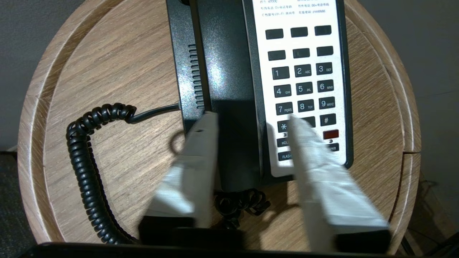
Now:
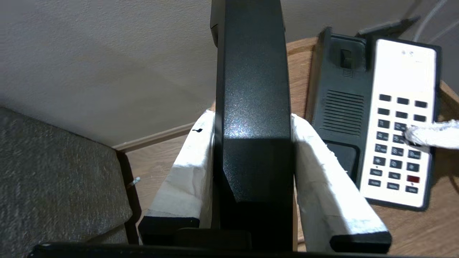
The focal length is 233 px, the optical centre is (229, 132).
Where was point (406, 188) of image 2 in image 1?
[325, 147]
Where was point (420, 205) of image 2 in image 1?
[344, 162]
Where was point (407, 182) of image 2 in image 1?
[325, 141]
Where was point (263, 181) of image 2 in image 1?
moved
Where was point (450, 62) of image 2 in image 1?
out of view
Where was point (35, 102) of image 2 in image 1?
out of view
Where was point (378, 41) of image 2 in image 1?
out of view
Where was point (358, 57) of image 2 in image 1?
out of view
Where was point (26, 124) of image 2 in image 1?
out of view
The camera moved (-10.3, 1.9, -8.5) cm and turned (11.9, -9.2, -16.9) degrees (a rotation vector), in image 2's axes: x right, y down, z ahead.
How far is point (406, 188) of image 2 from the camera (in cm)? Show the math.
In image 1: (325, 147)
Lens distortion: small
With the camera's turn undone = (325, 147) rotated by (-11.9, 9.2, 16.9) degrees = (361, 238)
Shift in y = 238 − 188 = 50 px
Pixels from centre = 238 − 132 = 106 px
Depth = (focal length × move down − pixels from centre × move ahead) ÷ shift = (233 × 1.9 − 106 × (-8.5)) ÷ 50 = (442.7 − (-901)) ÷ 50 = 1343.7 ÷ 50 = 26.9 cm
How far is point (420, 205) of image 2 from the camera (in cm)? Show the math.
In image 1: (344, 162)
Lens distortion: small
With the camera's turn undone = (344, 162) rotated by (-11.9, 9.2, 16.9) degrees = (380, 263)
Shift in y = 263 − 205 = 58 px
Pixels from centre = 263 − 132 = 131 px
Depth = (focal length × move down − pixels from centre × move ahead) ÷ shift = (233 × 1.9 − 131 × (-8.5)) ÷ 58 = (442.7 − (-1113.5)) ÷ 58 = 1556.2 ÷ 58 = 26.8 cm
